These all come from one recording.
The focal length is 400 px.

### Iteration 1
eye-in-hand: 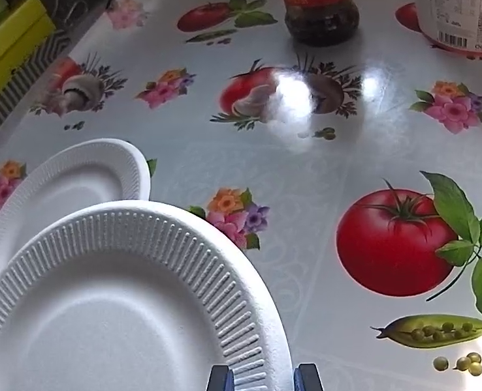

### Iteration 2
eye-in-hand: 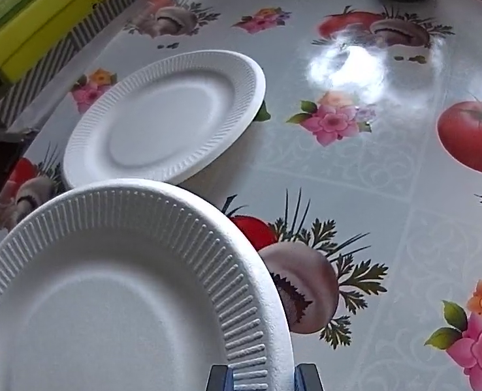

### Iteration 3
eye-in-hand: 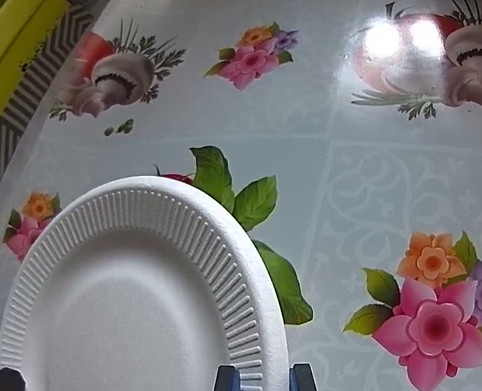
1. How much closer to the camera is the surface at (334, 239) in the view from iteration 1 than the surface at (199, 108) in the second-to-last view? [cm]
9.3
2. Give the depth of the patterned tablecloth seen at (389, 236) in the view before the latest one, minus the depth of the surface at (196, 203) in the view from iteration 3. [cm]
5.8
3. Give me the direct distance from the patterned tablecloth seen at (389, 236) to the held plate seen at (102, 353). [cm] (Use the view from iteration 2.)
15.4
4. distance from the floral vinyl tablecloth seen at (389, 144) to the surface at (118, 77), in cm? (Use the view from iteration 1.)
29.4
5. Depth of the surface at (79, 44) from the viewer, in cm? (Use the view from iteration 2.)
51.3
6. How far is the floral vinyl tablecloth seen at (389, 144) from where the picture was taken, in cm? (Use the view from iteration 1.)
24.9
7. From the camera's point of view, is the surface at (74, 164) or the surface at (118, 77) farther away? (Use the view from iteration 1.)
surface at (118, 77)
